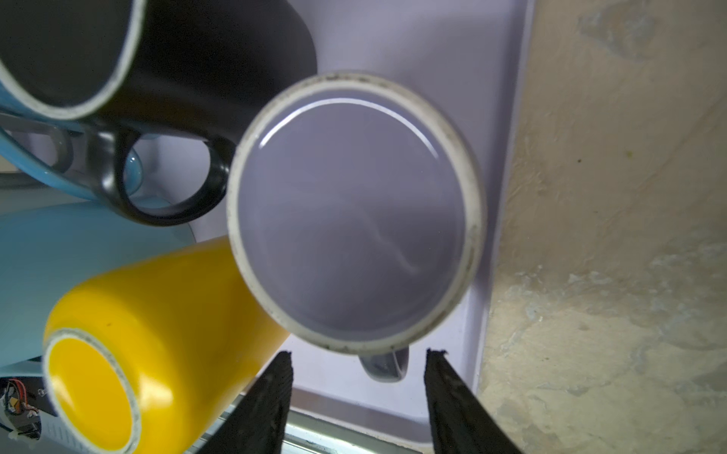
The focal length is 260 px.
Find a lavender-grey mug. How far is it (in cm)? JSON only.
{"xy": [357, 210], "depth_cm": 7.1}
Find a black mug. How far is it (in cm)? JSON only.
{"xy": [132, 68], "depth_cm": 7.0}
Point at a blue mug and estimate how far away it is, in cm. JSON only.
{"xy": [61, 243], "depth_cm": 13.6}
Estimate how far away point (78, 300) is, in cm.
9.6
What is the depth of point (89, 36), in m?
0.072
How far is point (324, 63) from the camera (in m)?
0.149
